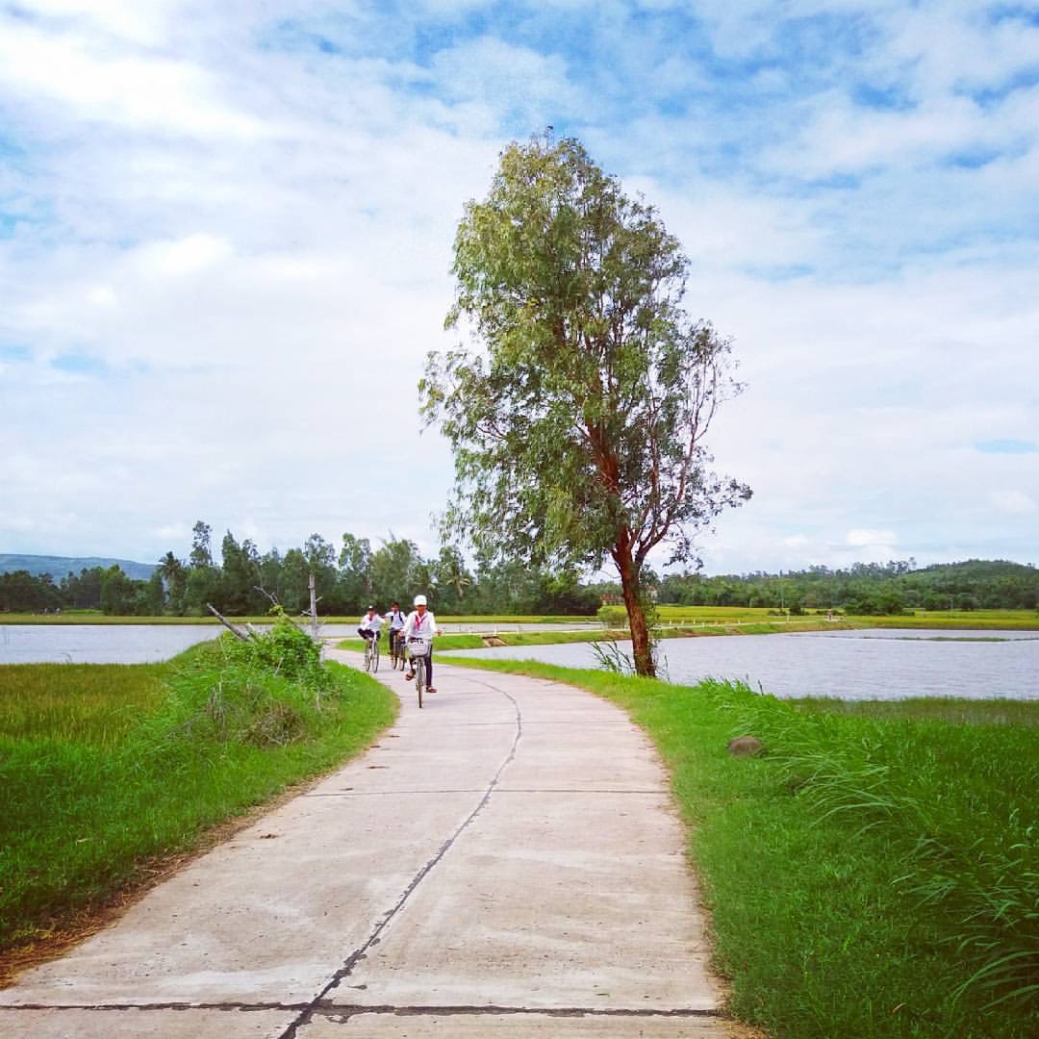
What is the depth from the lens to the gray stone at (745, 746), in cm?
978.1
